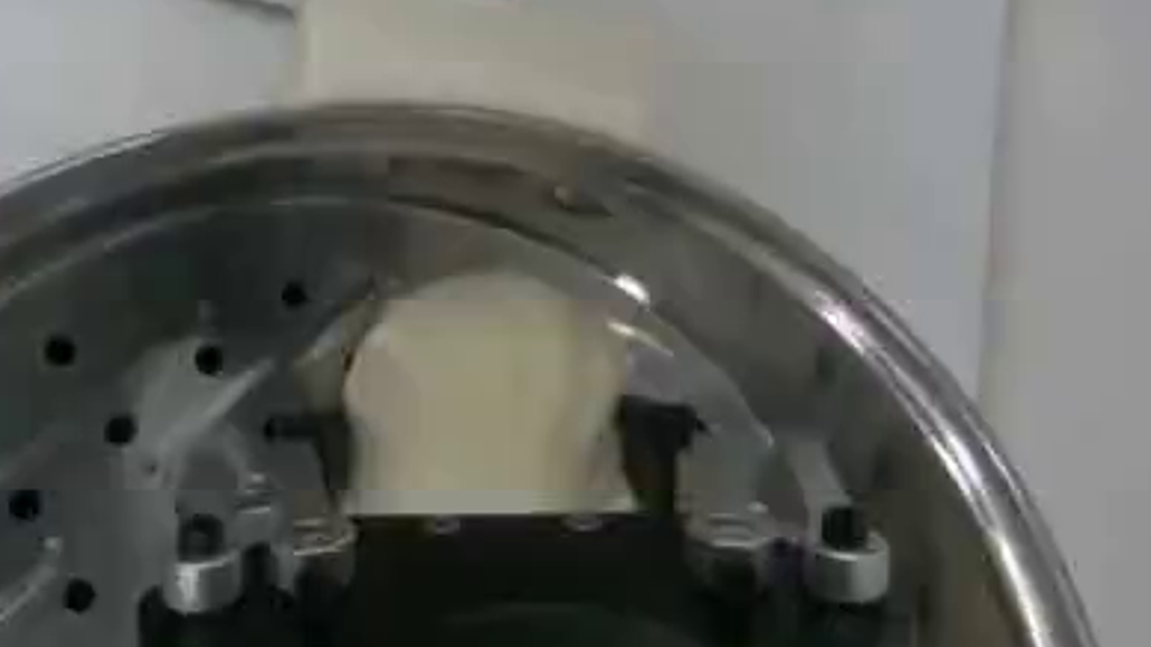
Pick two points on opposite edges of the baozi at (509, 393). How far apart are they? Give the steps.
Physical size ~ 5.6 cm
Edges: (345, 393), (621, 393)
Size in the image = 621 - 345 = 276 px
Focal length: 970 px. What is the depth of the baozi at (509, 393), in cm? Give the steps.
Distance = focal length * physical size / size in the image = 970 * 5.6 / 276 = 19.7 cm
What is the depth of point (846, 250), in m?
0.45
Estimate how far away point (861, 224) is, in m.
0.45
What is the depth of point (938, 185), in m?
0.47
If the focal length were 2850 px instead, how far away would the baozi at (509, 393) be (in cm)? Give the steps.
Distance = focal length * physical size / size in the image = 2850 * 5.6 / 276 = 57.8 cm
